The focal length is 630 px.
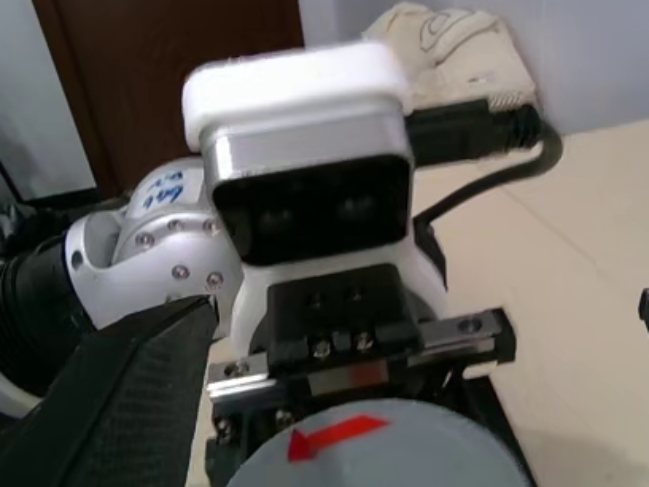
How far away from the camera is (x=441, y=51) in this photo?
1.248 metres

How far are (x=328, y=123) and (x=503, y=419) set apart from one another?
0.262ft

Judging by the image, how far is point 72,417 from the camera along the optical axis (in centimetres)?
6.7

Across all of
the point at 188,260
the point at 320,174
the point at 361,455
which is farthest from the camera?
the point at 188,260

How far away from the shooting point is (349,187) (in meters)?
0.128

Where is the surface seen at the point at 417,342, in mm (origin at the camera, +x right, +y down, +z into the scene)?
(20, 21, 134)

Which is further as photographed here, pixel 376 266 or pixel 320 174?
pixel 376 266

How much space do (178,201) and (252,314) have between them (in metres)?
0.071

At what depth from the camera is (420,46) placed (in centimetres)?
130.9

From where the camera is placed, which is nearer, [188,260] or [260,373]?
[260,373]

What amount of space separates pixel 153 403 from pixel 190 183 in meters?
0.153

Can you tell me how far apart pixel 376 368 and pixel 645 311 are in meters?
0.056

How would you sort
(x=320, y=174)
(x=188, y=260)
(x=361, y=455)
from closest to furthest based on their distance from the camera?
(x=361, y=455), (x=320, y=174), (x=188, y=260)

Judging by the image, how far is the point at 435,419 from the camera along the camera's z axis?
0.324 ft

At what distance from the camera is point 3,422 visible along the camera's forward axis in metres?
0.243

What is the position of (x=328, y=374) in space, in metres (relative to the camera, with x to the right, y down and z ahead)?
(0.001, 0.028, 0.135)

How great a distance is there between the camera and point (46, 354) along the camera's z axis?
0.229 m

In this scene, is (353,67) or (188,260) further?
(188,260)

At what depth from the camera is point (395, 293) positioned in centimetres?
14.5

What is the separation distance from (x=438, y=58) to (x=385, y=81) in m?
1.203

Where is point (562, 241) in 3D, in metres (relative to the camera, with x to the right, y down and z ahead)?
(0.199, -0.003, 0.515)

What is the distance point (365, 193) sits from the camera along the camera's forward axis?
0.132 metres

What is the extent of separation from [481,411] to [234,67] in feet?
0.303
